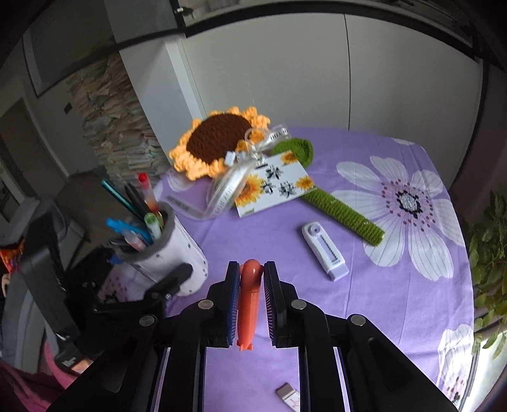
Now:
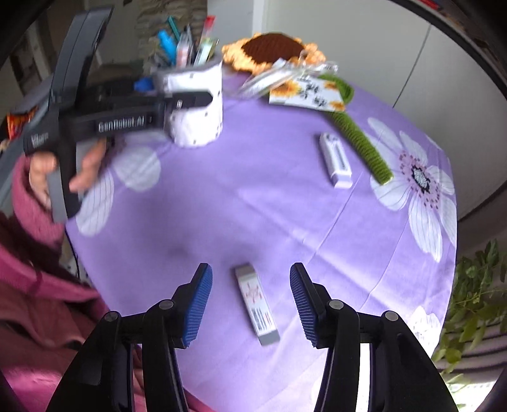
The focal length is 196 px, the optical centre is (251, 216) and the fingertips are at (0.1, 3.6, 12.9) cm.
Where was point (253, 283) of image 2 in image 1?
[295, 397]
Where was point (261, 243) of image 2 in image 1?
[290, 364]
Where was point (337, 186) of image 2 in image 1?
[336, 280]
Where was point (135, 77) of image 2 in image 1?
[107, 256]
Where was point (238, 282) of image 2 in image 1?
[283, 400]
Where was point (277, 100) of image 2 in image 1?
[245, 211]
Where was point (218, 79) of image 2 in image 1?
[182, 237]
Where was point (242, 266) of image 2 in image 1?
[282, 387]
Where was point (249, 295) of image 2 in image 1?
[295, 405]
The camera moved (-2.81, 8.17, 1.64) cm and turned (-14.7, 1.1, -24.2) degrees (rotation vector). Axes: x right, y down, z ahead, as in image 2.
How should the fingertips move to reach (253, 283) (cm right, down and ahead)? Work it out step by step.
Match in image 1: (295, 397)
Lens distortion: too large to triangulate
Depth ≈ 14.0 cm
Right of the camera ≈ 0.1 cm
Down from the camera ≈ 5.0 cm
Offset = (right, down, depth) − fingertips = (0.1, 5.0, 14.0) − (0.1, 3.6, 12.9) = (0.0, 1.4, 1.1) cm
If I closed now, would that point be between the fingertips? maybe
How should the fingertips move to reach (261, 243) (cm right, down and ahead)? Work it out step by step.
Match in image 1: (290, 364)
Lens distortion: too large to triangulate
Depth ≈ 16.3 cm
Right of the camera = (x − centre x) × depth / focal length = (261 − 251) × 16.3 / 196 = 0.8 cm
Down from the camera = (y − centre y) × depth / focal length = (243 − 216) × 16.3 / 196 = 2.2 cm
Offset = (right, down, depth) − fingertips = (0.8, 2.2, 16.3) − (0.1, 3.6, 12.9) = (0.7, -1.4, 3.4) cm
If I closed now, would that point be between the fingertips? no
